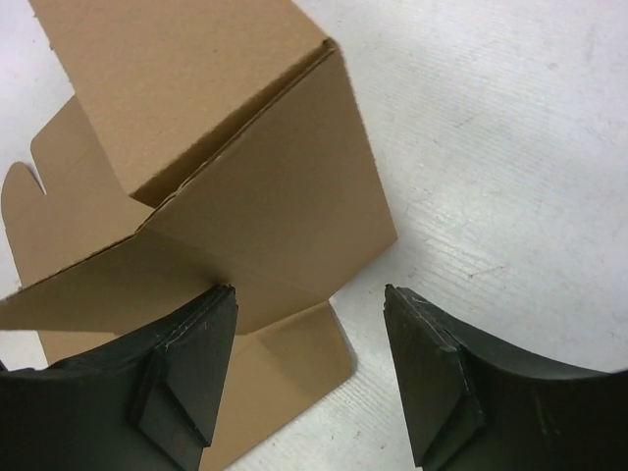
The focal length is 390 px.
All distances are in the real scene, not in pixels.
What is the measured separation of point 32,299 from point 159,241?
0.119 ft

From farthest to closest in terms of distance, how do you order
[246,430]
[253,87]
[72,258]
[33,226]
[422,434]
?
[33,226], [72,258], [246,430], [422,434], [253,87]

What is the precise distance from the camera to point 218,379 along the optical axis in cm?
13.7

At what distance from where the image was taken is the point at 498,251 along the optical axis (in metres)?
0.23

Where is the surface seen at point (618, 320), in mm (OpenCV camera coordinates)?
(163, 46, 202)

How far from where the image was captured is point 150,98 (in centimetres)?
9.4

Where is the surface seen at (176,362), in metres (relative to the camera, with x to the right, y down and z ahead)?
(-0.033, 0.031, 0.093)

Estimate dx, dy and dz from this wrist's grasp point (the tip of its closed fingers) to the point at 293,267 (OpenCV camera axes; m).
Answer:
(-0.005, -0.004, 0.029)

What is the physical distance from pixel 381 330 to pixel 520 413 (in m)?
0.19

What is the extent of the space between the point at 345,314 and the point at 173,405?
0.17 meters

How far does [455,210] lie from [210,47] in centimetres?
19.2

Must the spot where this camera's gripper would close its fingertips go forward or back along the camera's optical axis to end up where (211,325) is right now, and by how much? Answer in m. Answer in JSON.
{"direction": "back", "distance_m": 0.027}

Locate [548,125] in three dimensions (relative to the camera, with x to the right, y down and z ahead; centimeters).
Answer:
(14.4, -6.7, 23.3)

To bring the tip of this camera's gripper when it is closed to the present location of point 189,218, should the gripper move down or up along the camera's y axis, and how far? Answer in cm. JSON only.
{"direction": "up", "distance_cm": 2.3}

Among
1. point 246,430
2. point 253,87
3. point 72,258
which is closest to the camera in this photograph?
point 253,87

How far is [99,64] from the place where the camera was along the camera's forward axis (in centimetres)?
10.2

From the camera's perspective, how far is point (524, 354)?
0.273ft

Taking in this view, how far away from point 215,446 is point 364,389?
0.12 m

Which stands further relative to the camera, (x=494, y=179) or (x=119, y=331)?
(x=494, y=179)

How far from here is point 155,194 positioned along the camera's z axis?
9.2 centimetres

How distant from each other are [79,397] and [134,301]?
0.08 metres

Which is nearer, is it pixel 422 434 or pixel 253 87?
pixel 253 87

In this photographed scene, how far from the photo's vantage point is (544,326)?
0.702 feet

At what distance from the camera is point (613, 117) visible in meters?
0.22

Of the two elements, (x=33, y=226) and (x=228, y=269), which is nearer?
(x=228, y=269)

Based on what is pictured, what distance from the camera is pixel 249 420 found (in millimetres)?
261

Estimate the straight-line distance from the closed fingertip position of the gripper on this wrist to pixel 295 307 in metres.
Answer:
0.10
